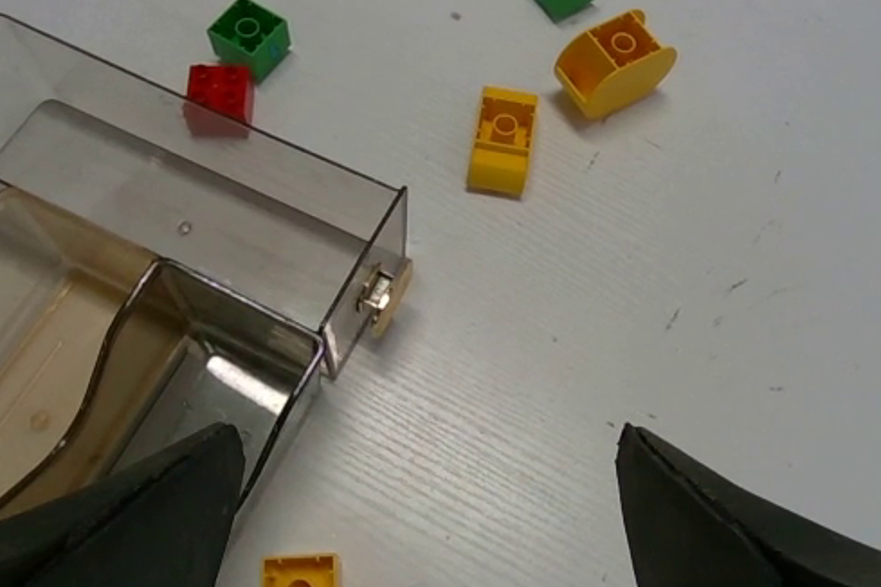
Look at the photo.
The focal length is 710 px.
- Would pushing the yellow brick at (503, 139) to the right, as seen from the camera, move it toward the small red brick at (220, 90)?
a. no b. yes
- a.
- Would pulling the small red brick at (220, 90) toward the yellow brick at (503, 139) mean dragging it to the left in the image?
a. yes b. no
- b.
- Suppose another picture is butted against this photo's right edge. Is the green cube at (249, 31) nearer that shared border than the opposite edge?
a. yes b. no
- b.
